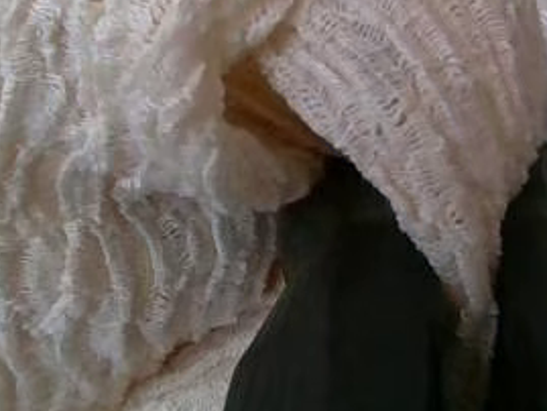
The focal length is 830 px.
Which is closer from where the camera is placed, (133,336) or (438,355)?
(438,355)

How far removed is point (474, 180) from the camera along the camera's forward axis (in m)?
0.067

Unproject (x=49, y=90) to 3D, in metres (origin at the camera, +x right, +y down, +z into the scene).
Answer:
(-0.019, -0.010, 0.074)

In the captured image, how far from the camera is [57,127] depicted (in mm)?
76

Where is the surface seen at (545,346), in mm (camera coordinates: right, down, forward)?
(20, 10, 60)

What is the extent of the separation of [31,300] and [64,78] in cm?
2.6

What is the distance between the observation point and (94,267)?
86mm

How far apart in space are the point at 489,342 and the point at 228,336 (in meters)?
0.032

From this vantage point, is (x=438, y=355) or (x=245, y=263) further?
(x=245, y=263)

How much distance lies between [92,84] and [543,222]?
0.040 metres

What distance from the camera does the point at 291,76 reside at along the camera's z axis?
67mm

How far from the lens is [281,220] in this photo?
7.6 cm

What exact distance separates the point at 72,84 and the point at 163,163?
0.011 metres

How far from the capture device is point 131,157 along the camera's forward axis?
0.245 ft

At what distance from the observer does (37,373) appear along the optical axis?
0.304 ft

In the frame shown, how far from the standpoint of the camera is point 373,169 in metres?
0.065

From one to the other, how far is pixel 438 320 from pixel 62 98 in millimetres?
38

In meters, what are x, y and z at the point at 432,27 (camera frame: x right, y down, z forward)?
(0.013, -0.015, 0.067)

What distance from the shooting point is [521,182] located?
7.0 cm
